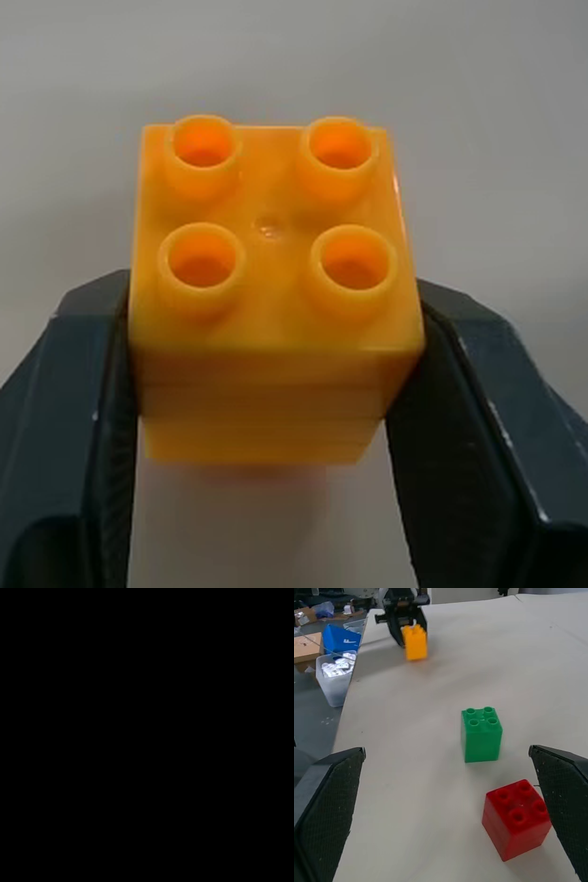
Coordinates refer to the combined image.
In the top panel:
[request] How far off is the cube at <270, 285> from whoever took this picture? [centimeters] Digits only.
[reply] 8.3
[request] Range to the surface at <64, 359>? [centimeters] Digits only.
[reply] 7.2
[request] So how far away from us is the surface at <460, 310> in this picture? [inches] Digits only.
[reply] 3.3
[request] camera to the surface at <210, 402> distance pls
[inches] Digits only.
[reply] 3.5
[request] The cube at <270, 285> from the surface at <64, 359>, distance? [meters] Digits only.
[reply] 0.024
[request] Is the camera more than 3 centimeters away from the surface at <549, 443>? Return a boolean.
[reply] True
